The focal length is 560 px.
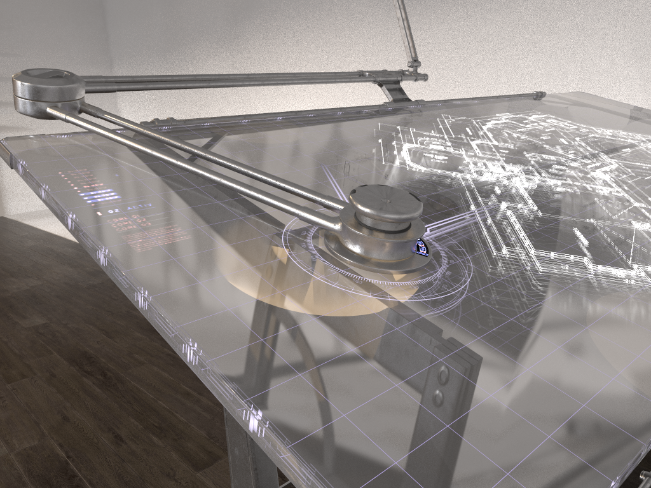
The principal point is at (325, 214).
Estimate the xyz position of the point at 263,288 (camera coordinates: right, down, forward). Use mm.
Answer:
(-66, 79, 601)

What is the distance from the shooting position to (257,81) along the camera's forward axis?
4.22ft

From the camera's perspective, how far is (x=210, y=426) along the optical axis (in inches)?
67.3

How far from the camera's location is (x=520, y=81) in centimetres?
318

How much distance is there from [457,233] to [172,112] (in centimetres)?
591

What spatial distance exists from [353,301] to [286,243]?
0.46ft

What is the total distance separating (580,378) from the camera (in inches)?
21.0

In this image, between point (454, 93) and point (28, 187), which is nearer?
point (454, 93)

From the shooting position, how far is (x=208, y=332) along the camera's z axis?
1.71 ft

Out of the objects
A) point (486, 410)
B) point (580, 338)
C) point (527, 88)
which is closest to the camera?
point (486, 410)

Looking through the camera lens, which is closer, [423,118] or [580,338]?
[580,338]

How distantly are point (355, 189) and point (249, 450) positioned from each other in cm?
39

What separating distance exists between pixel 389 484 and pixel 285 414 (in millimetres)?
95

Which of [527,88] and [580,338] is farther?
[527,88]

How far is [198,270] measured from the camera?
62cm

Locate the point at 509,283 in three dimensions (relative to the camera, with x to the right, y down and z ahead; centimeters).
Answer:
(23, 8, 69)

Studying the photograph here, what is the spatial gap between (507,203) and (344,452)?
0.64 m

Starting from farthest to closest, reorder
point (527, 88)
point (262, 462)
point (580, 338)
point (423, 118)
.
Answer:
point (527, 88)
point (423, 118)
point (262, 462)
point (580, 338)

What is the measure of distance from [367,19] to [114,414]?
121 inches

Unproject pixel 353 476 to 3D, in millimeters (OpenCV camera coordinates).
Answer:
(20, 184, 396)

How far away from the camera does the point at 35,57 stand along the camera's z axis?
22.0 ft

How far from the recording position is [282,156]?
1002mm

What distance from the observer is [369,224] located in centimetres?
69
